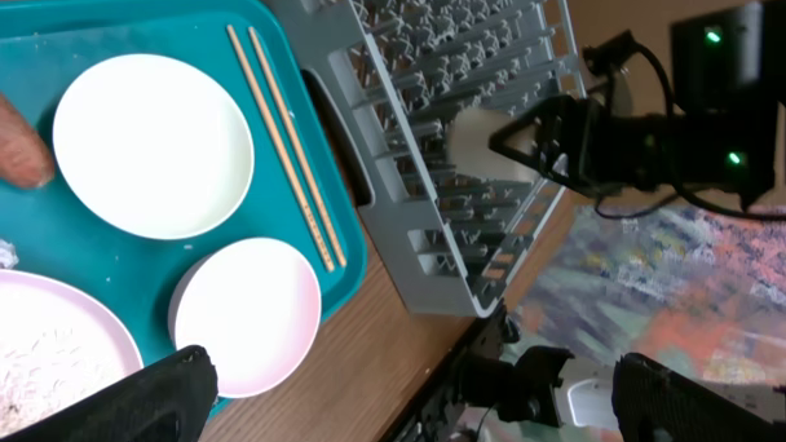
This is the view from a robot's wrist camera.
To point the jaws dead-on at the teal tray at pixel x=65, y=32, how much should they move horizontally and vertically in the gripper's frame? 22.8cm to the left, 6.2cm up
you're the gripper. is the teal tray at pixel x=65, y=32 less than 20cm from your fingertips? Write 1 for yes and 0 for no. 0
